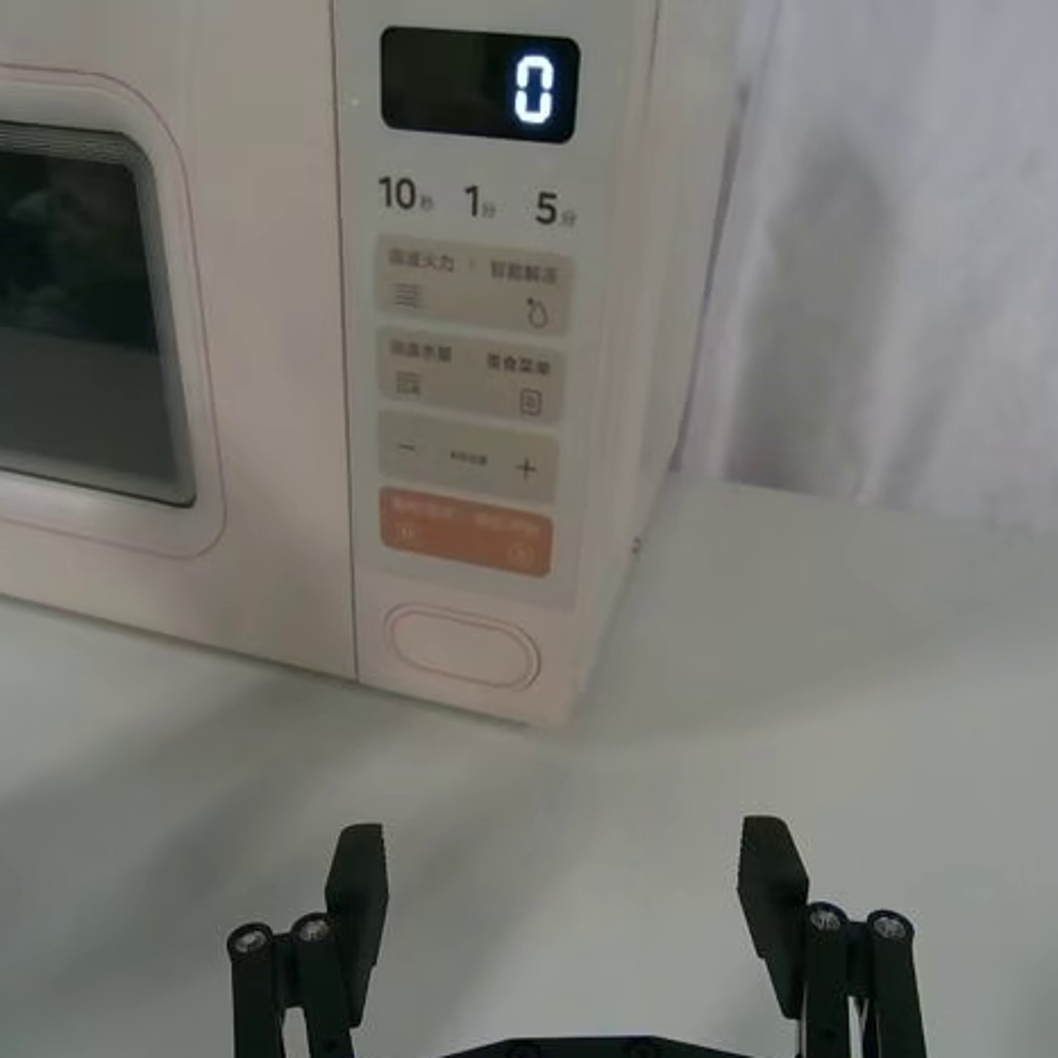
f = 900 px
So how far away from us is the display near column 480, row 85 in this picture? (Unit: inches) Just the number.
8.9
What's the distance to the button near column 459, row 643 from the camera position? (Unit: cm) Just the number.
31.5
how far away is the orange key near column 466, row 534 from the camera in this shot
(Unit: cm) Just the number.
29.2
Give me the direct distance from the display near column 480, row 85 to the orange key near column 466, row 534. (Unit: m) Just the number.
0.131
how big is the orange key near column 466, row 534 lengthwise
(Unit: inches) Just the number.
2.3
